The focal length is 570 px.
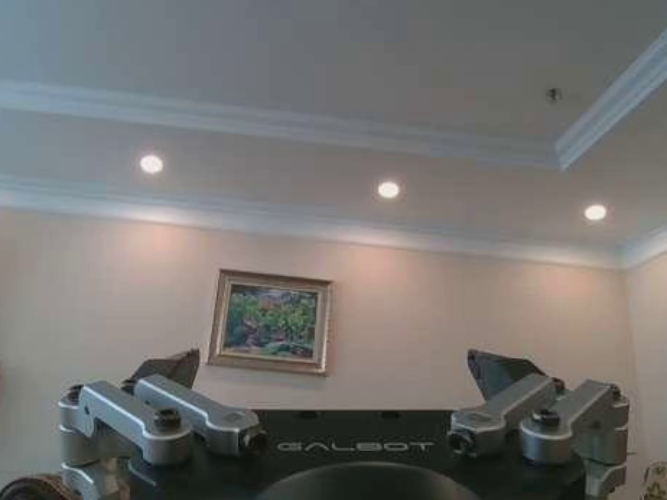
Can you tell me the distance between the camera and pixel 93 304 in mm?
3723

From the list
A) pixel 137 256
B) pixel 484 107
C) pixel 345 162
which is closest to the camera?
pixel 484 107

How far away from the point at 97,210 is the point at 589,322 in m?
3.637

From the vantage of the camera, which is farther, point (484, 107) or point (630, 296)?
point (630, 296)

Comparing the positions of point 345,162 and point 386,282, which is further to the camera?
point 386,282

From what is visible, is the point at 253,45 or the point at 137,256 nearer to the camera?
the point at 253,45

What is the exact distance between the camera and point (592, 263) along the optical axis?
4.348m

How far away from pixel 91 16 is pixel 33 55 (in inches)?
20.80

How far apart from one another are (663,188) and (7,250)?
14.083 ft

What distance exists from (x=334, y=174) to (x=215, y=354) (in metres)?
1.418

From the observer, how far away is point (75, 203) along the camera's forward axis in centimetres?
392.0

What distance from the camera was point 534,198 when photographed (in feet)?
12.327

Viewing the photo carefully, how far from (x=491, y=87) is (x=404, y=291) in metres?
1.665

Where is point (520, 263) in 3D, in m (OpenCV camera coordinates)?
(1.387, 0.098, 4.271)

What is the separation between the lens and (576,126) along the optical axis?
3.136 meters

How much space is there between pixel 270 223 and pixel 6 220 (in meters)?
1.850

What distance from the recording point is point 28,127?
3.239m

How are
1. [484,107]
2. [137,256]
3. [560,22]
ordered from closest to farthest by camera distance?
1. [560,22]
2. [484,107]
3. [137,256]

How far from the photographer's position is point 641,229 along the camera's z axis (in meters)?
4.119

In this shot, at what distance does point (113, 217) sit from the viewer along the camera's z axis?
394.8 centimetres

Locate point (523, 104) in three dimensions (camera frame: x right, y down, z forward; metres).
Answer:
(0.998, -0.767, 2.989)

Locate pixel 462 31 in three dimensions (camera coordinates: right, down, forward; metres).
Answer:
(0.571, -0.972, 2.490)

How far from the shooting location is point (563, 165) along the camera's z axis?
3323mm
